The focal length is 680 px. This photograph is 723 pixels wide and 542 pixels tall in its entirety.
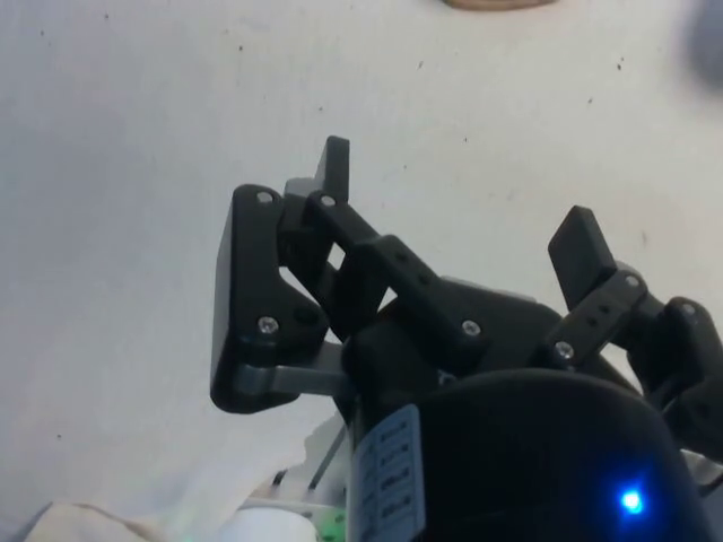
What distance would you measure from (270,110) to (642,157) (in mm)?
282

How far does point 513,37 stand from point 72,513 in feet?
2.022

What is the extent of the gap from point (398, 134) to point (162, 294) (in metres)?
0.228

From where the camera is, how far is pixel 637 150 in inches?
20.51

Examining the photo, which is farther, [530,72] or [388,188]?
[388,188]

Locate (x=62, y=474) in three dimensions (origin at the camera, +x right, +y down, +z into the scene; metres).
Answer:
(-0.296, 0.188, 0.679)

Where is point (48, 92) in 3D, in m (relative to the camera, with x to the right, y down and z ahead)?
(-0.199, -0.120, 0.437)

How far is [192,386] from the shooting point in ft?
2.050

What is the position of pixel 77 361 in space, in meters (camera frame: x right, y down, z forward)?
(-0.244, 0.067, 0.587)

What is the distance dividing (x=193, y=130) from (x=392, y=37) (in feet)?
0.478

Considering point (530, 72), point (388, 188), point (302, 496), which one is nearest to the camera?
point (530, 72)

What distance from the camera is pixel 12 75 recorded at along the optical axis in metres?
0.427

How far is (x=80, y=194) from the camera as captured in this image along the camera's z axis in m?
0.486

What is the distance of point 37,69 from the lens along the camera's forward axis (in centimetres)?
42.7

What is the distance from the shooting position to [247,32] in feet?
1.404

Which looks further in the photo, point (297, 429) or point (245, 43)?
point (297, 429)

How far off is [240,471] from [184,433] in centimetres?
8.2

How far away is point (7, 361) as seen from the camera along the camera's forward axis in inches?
22.72

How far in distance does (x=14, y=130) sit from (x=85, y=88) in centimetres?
5.8

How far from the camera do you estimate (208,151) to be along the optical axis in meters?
0.477

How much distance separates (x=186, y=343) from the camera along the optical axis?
1.938 feet

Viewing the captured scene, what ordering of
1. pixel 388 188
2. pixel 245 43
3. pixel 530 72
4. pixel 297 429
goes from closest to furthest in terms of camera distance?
pixel 245 43 < pixel 530 72 < pixel 388 188 < pixel 297 429

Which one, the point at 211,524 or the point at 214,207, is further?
the point at 211,524
